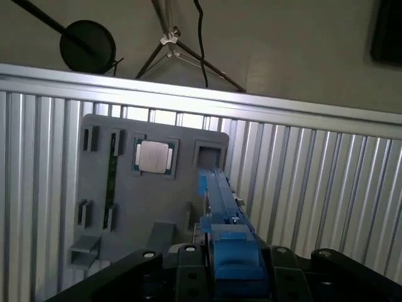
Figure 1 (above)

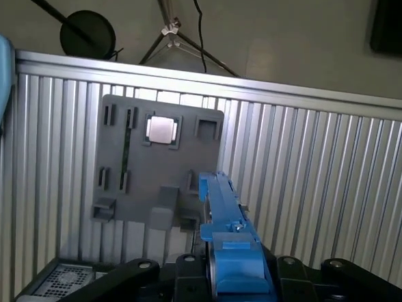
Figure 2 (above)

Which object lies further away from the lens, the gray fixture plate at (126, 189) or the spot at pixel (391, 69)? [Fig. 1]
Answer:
the spot at pixel (391, 69)
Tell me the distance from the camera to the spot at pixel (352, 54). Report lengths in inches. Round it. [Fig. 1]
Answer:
45 inches
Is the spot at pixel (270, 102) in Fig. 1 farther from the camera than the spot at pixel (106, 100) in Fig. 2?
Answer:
nope
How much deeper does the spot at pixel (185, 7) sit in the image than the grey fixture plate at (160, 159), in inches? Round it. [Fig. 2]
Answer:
29 inches
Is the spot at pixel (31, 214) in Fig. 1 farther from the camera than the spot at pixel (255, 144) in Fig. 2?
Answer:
nope
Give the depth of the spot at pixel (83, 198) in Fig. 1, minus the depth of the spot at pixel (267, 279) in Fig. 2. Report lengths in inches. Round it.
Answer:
10 inches
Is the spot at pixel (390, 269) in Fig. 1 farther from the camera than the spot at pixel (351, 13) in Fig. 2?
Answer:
nope
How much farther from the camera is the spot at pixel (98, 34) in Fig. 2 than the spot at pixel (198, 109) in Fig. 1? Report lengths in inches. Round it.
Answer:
32 inches
